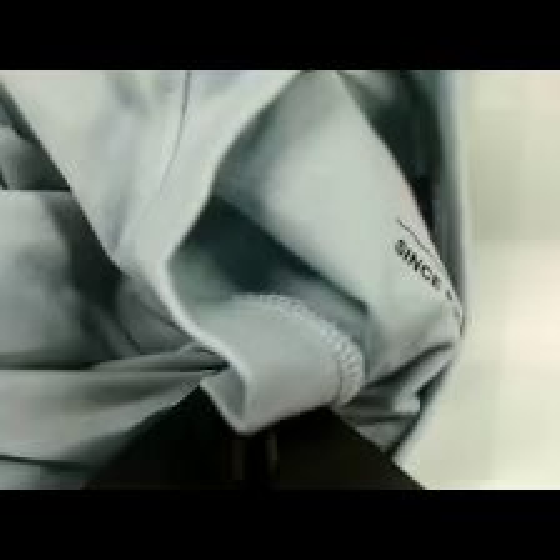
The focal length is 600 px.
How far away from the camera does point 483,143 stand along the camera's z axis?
18.0cm

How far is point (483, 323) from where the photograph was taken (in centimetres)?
19.0

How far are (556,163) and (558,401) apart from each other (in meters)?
0.076

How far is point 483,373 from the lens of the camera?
193mm

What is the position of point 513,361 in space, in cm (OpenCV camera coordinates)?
(8.1, 2.3, 19.3)

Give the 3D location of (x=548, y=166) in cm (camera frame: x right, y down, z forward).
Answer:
(8.7, -3.7, 18.1)

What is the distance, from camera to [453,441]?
0.644 ft

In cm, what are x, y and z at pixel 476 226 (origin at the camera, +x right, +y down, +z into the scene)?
(6.6, -2.0, 18.5)

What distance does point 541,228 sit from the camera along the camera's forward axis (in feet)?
0.607

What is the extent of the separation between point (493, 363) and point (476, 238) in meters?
0.041

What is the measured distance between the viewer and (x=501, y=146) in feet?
0.592

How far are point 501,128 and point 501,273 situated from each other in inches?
1.74

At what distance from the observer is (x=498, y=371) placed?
19.3 centimetres

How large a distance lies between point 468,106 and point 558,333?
7.7 centimetres

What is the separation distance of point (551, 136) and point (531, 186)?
0.015 m

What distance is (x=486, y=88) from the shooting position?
17.9 cm

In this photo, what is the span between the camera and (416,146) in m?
0.164
